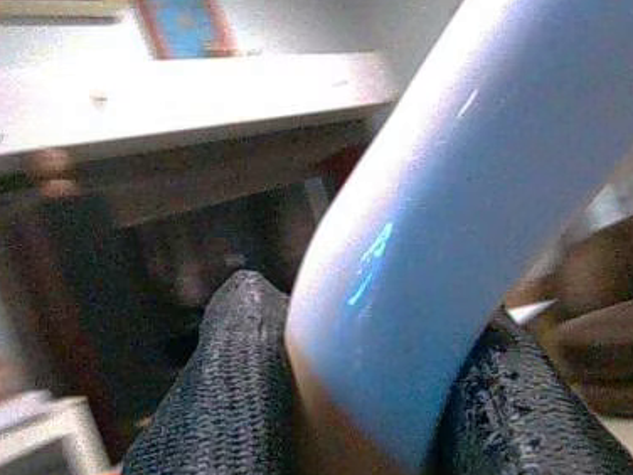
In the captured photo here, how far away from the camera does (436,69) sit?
7.3 cm

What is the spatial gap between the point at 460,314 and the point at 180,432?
31 millimetres

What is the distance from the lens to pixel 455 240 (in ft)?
0.24

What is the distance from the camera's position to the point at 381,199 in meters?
0.07

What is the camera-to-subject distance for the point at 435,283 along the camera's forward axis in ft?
0.24

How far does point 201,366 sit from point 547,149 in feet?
0.15

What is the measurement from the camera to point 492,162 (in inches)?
2.91

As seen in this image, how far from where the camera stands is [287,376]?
0.07 m

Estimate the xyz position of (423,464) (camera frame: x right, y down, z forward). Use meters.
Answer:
(0.011, 0.024, 0.073)

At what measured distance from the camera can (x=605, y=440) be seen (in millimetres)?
67

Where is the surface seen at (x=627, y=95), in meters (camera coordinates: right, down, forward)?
(0.034, -0.016, 0.077)

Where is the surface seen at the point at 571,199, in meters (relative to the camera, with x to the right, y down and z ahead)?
(0.030, -0.004, 0.081)

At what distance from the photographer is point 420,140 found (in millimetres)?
70

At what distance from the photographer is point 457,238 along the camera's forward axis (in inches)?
2.88

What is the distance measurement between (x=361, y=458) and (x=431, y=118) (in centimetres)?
3.6

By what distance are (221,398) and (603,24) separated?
54 millimetres
